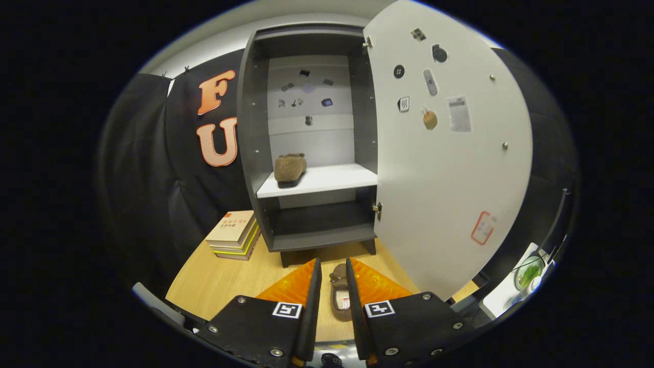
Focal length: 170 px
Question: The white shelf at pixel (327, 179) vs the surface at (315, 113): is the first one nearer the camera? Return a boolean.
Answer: true

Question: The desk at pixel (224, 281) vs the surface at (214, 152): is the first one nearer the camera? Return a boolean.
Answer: true

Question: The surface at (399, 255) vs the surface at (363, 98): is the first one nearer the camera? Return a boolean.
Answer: true

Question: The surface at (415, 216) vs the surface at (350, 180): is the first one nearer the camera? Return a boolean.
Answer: true

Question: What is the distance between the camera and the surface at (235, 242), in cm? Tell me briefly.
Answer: Close to 49.7 centimeters.

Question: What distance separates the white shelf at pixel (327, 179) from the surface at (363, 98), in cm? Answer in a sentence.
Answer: They're about 34.1 centimeters apart.

